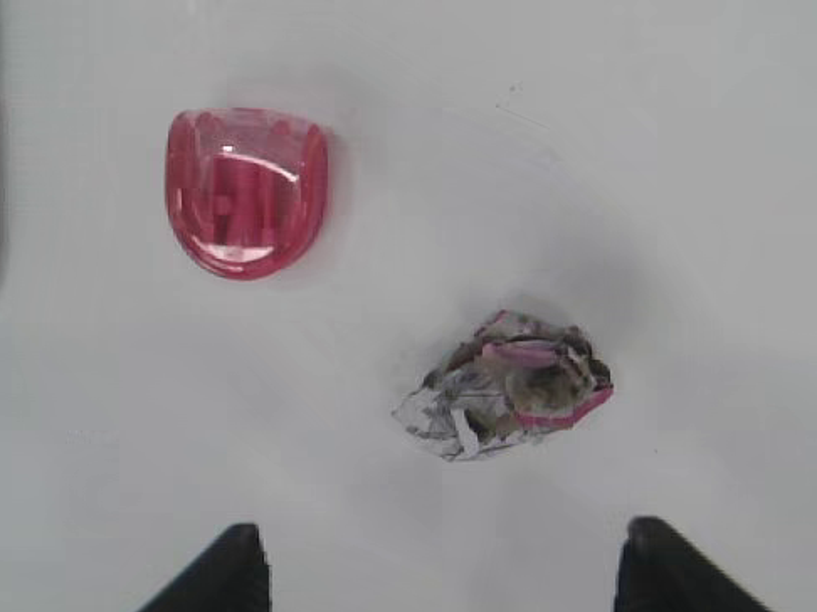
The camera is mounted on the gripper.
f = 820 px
- Hey, how wide's the glossy translucent pink plastic sharpener? Answer in a sentence.
- The width of the glossy translucent pink plastic sharpener is 3.9 centimeters.
- Please report the distance between the lens and the matt white counter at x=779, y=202. Answer in a sentence.
- The depth of the matt white counter is 20.5 centimeters.
